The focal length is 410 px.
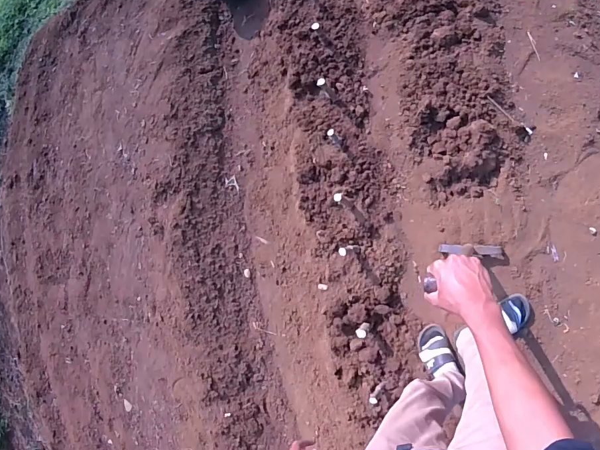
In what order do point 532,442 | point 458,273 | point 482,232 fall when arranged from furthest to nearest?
point 482,232, point 458,273, point 532,442

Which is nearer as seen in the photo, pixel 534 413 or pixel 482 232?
pixel 534 413

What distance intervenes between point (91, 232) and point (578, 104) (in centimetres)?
229.1

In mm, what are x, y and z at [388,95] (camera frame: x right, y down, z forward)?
(290, -461, 1362)

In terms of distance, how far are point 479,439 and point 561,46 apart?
1.27 metres

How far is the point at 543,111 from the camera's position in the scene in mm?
1157

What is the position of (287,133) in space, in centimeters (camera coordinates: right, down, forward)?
(-6.0, -35.6, 156.9)

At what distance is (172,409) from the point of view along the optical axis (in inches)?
68.29

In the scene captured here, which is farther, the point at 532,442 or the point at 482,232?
the point at 482,232

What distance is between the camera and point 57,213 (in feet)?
7.19

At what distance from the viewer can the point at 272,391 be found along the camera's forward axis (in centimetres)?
167.8

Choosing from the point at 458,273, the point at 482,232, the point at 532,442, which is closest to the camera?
the point at 532,442

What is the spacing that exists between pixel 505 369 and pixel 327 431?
1.28m

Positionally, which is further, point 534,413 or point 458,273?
point 458,273

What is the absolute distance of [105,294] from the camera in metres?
1.96

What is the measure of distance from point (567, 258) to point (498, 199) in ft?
1.02

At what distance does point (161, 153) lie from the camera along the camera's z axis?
1728mm

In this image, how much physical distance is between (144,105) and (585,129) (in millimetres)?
1878

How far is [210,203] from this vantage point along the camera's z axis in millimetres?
1736

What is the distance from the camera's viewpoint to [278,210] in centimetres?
161.7

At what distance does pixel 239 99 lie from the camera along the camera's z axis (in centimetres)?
180.8

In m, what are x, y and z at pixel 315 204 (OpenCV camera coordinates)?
(0.053, -0.072, 1.429)

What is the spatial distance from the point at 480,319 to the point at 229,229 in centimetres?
137.3
